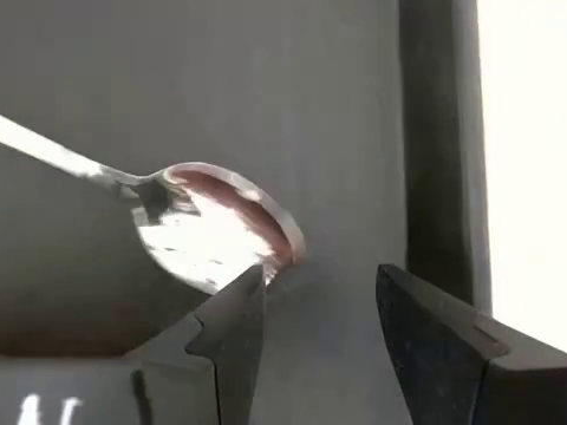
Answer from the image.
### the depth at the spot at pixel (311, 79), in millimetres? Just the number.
142

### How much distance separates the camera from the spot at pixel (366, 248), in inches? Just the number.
5.6

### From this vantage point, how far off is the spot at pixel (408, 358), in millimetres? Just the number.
84

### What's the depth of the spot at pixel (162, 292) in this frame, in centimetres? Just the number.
12.2

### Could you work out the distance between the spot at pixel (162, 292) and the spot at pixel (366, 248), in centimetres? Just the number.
7.5

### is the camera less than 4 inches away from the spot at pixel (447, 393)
Yes

